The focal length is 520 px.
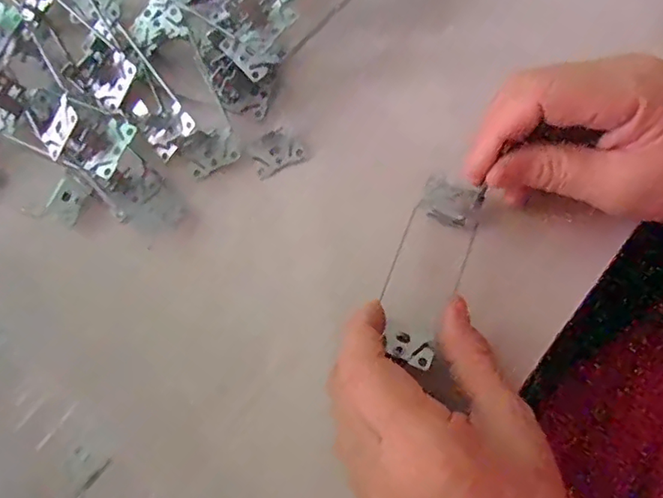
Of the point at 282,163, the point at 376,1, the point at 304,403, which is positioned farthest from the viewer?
the point at 376,1

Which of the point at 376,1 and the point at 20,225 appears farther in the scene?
the point at 376,1

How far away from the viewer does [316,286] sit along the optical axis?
0.964 feet

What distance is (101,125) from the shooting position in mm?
297

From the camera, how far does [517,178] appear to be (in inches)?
10.39

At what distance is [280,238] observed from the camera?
304 millimetres

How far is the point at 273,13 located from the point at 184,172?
0.105m

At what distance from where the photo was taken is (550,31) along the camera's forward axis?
0.349m

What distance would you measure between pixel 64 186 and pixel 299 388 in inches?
7.20

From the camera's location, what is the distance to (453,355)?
24.9 cm

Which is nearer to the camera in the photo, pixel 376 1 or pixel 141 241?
pixel 141 241

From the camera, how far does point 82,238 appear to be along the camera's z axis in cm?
29.9

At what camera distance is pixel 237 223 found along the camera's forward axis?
1.012 feet

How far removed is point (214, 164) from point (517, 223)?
18.0 cm

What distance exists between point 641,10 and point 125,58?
334mm

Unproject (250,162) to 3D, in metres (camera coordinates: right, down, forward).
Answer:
(-0.048, -0.052, 0.315)

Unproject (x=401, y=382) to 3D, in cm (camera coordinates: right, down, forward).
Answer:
(3.0, 5.6, 22.1)

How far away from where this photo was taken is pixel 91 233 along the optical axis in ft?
0.989

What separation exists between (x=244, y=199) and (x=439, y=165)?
11.7cm

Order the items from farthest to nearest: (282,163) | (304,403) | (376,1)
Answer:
1. (376,1)
2. (282,163)
3. (304,403)

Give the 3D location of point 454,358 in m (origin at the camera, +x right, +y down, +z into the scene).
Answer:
(0.059, 0.052, 0.249)

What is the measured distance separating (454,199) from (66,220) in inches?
8.81
